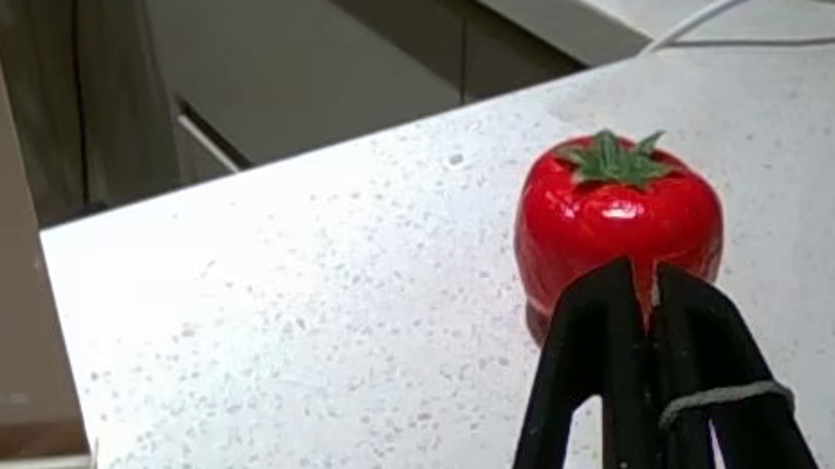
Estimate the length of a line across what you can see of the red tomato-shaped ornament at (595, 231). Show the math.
Actual span: about 7.5 cm
Edges: (512, 250), (720, 204)
Span in the image = sqrt((720 - 512)^2 + (250 - 204)^2) = 213 px
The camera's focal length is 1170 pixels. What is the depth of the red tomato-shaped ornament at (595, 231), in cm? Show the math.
Depth = focal length * actual span / span in the image = 1170 * 7.5 / 213 = 41.2 cm
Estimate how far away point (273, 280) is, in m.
0.460
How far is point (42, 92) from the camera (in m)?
1.651
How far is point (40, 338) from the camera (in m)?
0.338
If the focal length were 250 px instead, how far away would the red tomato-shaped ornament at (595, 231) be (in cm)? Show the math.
Depth = focal length * actual span / span in the image = 250 * 7.5 / 213 = 8.8 cm
